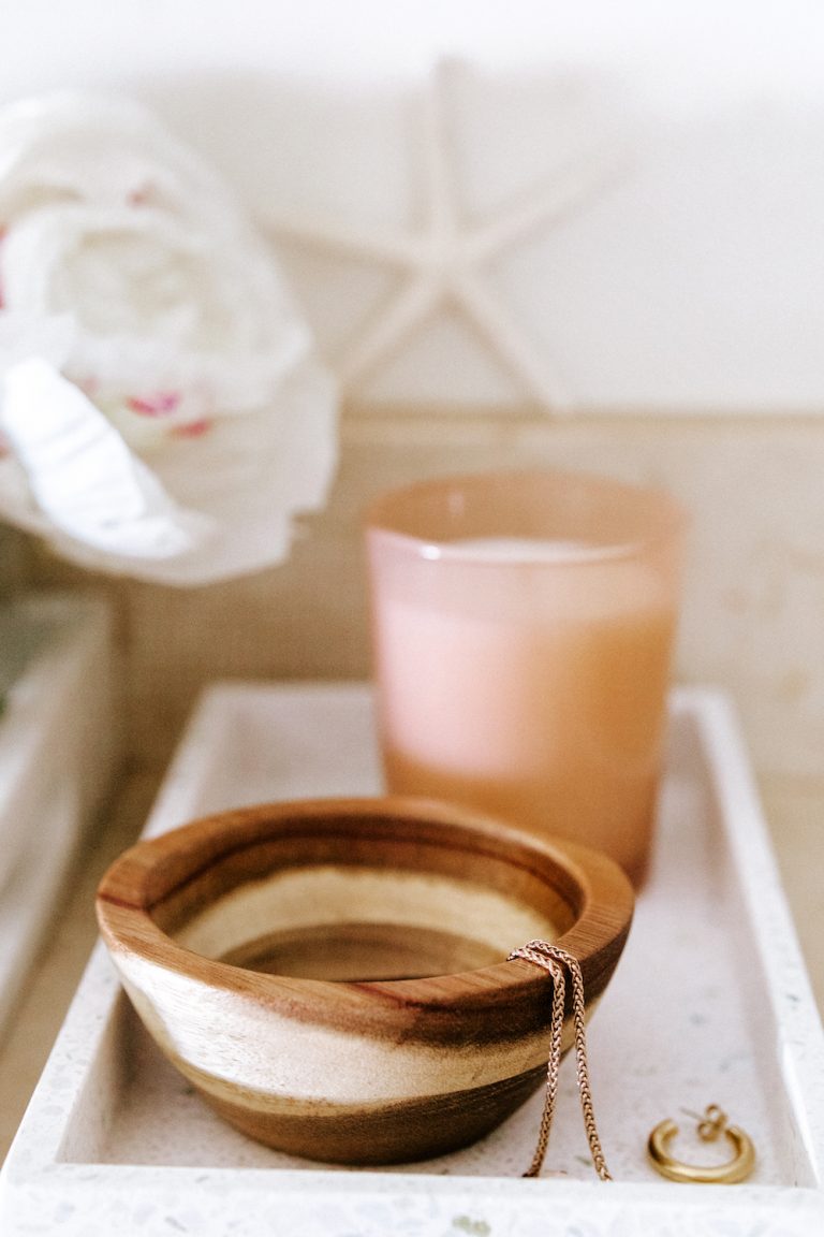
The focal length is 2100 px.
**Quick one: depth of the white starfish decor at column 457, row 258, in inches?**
22.1in

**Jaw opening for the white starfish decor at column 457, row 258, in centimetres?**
9.3cm

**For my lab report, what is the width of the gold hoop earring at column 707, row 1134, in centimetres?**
2.0cm

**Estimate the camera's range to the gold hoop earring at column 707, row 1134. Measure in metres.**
0.410m

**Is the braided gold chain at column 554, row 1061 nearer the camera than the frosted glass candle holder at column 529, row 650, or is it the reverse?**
the braided gold chain

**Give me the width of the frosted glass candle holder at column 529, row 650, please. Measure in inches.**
2.8in

